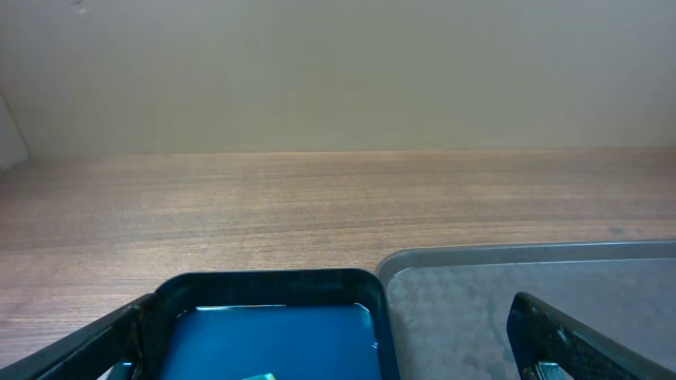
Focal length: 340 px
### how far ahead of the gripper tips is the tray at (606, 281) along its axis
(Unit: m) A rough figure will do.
Close to 0.19m.

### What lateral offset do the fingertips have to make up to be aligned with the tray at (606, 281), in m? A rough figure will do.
Should be 0.26m to the right.

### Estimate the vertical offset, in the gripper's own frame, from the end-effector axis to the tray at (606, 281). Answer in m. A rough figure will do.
The gripper should go 0.15m down.

